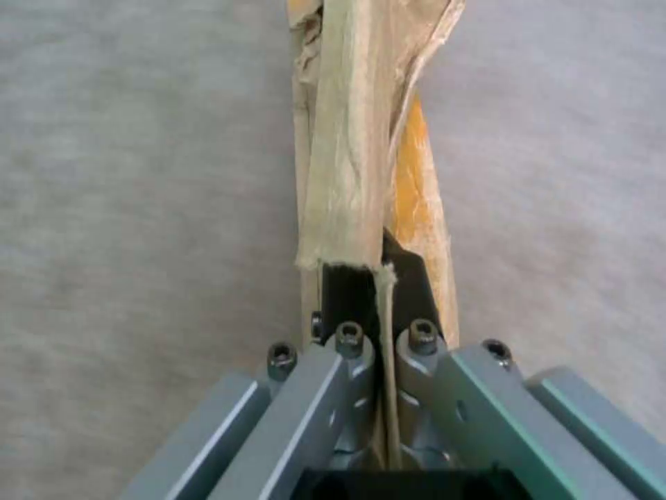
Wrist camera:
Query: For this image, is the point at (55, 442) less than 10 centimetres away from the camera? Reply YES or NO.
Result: NO.
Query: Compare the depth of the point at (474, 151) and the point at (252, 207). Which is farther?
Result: The point at (474, 151).
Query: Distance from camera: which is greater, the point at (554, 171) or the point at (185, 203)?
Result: The point at (554, 171).
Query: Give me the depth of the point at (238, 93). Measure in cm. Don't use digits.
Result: Sixteen centimetres.
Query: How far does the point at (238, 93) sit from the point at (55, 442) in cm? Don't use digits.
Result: Thirteen centimetres.
